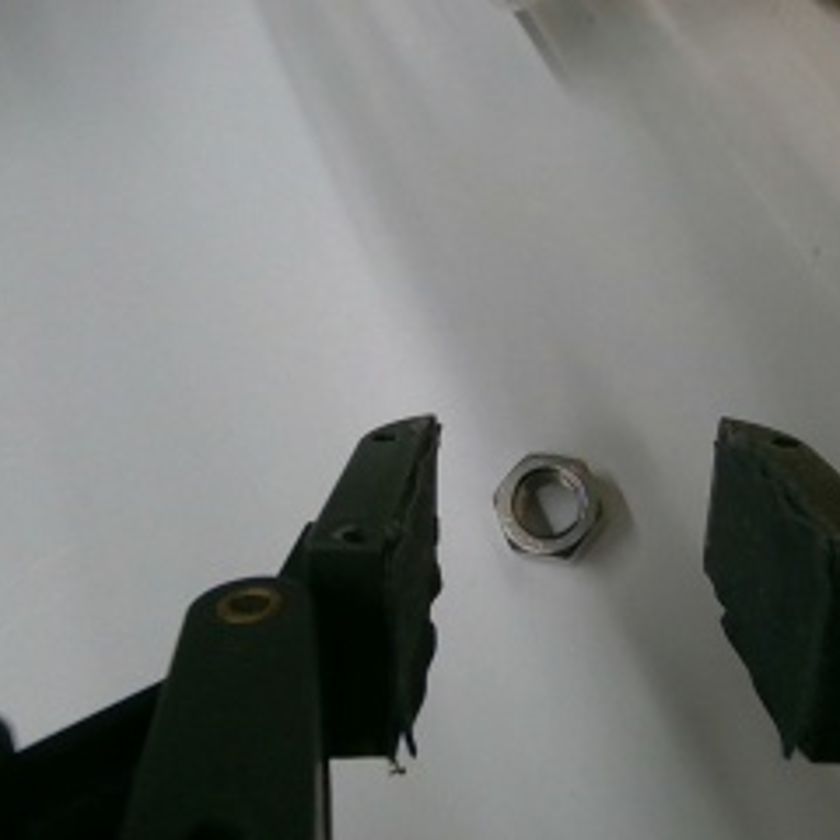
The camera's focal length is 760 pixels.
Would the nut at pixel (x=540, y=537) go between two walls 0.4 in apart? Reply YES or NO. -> NO
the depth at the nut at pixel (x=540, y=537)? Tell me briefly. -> The camera sees the nut at pixel (x=540, y=537) at a depth of 15.5 cm.
